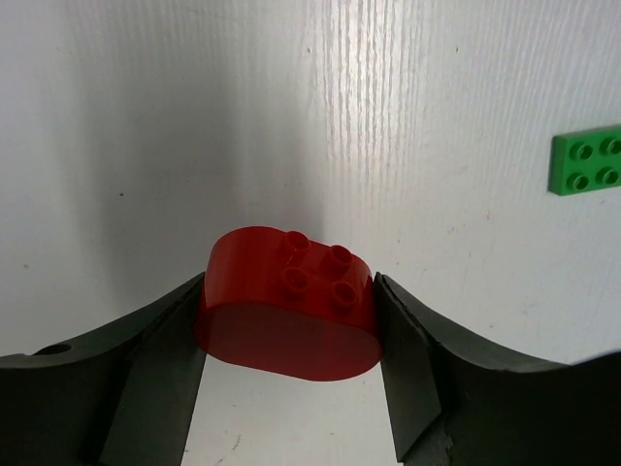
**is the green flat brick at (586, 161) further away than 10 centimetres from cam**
Yes.

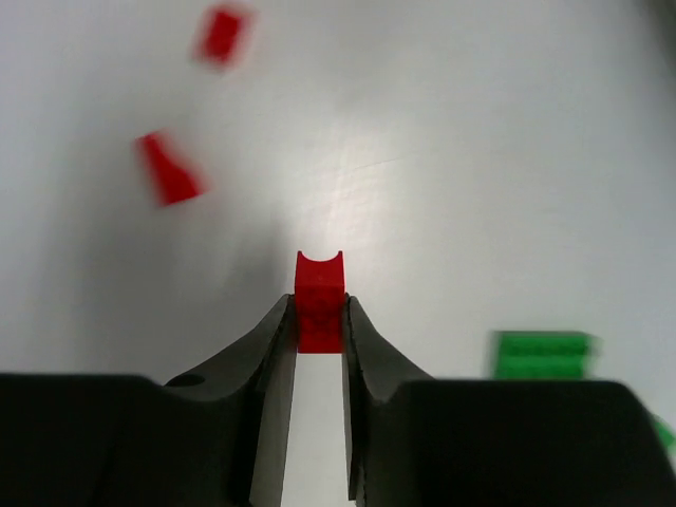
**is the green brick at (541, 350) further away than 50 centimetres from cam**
No.

